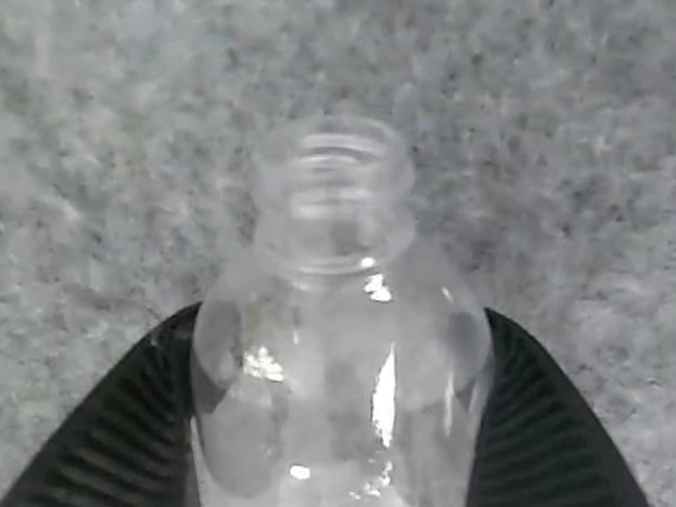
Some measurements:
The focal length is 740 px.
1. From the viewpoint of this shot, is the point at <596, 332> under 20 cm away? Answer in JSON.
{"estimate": true}
